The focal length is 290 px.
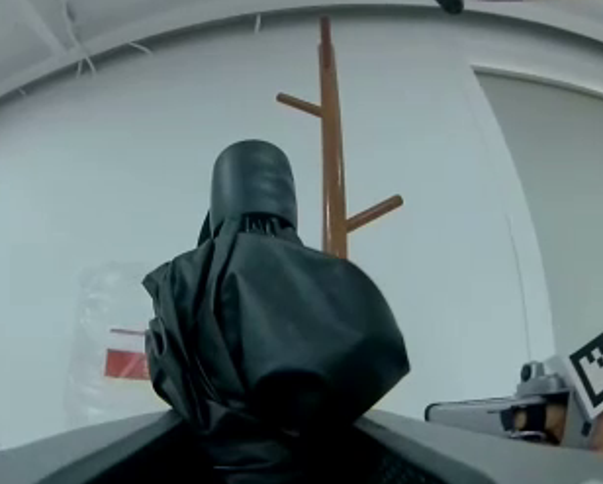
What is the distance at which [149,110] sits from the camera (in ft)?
3.987

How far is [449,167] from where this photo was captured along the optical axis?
96.9 centimetres

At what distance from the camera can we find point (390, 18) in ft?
4.535

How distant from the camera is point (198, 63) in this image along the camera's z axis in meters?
1.330

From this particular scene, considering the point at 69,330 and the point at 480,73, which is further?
the point at 480,73

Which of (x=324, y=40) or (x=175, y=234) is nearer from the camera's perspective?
(x=324, y=40)

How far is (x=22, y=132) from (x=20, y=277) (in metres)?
1.110

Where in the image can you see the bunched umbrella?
(275,330)

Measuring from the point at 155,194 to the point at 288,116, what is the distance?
0.585 metres

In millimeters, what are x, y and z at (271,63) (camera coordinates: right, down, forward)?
(-122, -824, 1264)

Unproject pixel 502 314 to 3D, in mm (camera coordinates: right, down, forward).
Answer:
(576, 194, 760)

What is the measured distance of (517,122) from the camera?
1.231 meters

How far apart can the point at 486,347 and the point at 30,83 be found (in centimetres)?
298.6

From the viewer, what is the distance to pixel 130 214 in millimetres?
979

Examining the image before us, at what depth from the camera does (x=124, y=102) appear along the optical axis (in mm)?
1271

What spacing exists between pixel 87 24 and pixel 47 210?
4.174ft

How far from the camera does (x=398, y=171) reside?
972 mm

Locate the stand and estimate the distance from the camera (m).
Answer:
[329,145], 0.448 m

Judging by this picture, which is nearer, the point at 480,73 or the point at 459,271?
the point at 459,271
